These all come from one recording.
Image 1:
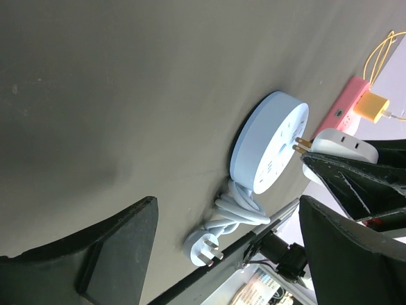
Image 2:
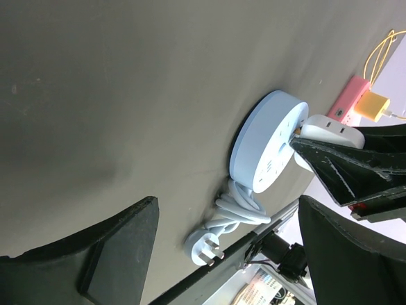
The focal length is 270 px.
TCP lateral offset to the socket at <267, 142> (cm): right: 3
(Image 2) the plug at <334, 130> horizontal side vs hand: right
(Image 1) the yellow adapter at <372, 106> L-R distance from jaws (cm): right: 26
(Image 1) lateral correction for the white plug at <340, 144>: right
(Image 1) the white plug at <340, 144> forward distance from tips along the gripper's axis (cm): 8
